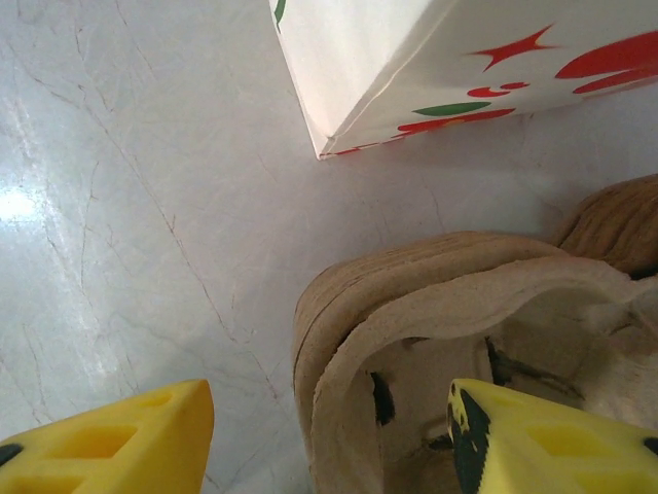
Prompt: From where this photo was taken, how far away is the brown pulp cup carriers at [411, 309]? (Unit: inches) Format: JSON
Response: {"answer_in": 3.9}

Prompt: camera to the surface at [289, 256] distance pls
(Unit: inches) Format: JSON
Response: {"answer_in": 7.8}

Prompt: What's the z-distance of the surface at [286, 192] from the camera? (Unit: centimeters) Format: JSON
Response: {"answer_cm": 19.4}

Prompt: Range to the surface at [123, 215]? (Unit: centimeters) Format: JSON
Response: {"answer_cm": 18.9}

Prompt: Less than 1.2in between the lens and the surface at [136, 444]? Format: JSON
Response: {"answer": false}

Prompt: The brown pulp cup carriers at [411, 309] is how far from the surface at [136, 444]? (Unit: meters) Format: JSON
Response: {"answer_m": 0.064}

